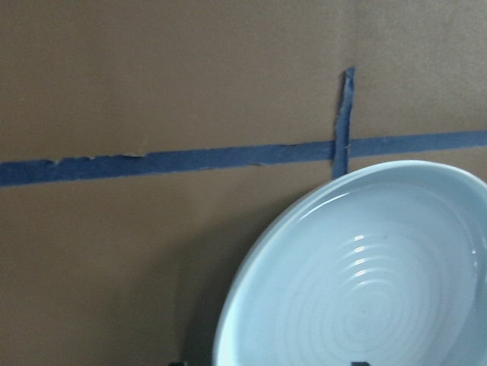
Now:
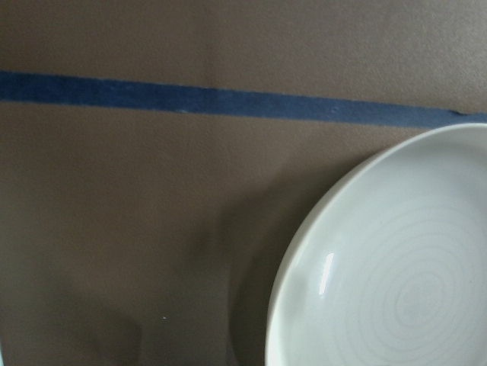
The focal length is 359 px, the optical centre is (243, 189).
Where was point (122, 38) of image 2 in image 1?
out of view
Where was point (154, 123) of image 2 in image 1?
out of view
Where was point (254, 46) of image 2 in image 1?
out of view
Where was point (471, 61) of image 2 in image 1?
out of view
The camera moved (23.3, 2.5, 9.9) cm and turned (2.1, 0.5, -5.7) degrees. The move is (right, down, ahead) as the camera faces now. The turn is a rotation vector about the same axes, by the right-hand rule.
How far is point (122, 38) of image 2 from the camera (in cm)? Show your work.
Same point in image 1: out of view, so can't triangulate
Estimated depth ≈ 12.8 cm
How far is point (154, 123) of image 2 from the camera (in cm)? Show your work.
Same point in image 1: out of view, so can't triangulate
Estimated depth ≈ 13.7 cm
